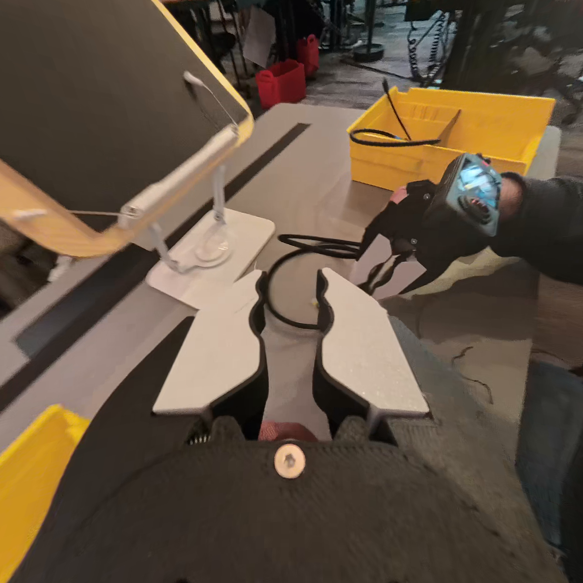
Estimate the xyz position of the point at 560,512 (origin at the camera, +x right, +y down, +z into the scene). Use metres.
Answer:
(0.251, 0.206, 0.228)

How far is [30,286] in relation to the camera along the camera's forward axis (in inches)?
59.89

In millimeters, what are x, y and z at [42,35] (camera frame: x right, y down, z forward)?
(-270, -278, 265)

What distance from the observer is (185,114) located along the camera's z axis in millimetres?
327

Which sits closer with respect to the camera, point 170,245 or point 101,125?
point 101,125

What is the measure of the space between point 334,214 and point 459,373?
1.107 ft

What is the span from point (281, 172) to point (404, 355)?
1.983 feet

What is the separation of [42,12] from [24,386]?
0.478 metres

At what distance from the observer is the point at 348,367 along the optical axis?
73mm

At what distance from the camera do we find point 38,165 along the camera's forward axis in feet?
0.787

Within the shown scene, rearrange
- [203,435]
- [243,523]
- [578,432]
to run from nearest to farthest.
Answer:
[243,523], [203,435], [578,432]

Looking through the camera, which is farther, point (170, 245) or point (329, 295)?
point (170, 245)

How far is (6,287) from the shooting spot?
154.6 centimetres

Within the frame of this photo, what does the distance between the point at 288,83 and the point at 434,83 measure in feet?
4.334

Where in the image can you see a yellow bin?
(445, 137)

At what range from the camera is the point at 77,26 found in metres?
0.283

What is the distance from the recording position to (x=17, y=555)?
0.252 m

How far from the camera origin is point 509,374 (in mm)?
286
